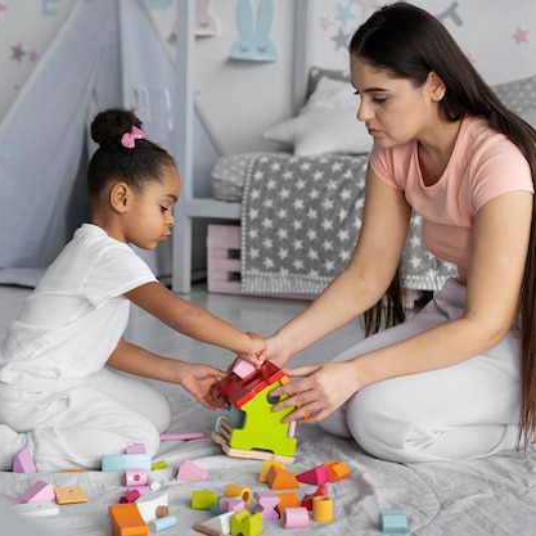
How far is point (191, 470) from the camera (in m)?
1.579
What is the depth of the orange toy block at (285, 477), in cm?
154.8
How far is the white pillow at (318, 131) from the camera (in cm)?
350.0
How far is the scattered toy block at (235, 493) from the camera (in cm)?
147.4
